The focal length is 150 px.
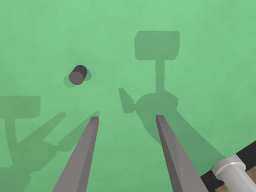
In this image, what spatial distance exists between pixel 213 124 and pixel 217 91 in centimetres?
9.3

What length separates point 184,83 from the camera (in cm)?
29.8

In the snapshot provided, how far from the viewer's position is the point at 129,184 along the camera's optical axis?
460mm

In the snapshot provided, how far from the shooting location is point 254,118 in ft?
1.18

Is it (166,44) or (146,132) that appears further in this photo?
(146,132)

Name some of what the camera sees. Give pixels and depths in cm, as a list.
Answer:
- cylinder [78,75]: 23.5 cm

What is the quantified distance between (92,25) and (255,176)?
2633 mm

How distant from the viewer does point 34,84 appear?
27.6 centimetres

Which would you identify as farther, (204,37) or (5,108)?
(5,108)

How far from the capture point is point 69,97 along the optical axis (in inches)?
11.60

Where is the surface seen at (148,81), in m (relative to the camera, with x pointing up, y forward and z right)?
(0.030, 0.290, 0.042)

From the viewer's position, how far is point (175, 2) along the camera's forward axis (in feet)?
0.75

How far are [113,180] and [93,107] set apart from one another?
26.9 centimetres

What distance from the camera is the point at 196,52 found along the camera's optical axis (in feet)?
0.88

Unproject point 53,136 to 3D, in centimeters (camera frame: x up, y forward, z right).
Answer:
(-9.7, 34.3, -17.6)

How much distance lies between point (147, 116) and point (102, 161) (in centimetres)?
18.5

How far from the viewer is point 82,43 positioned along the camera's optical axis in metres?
0.25

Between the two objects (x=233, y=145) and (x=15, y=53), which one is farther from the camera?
(x=233, y=145)
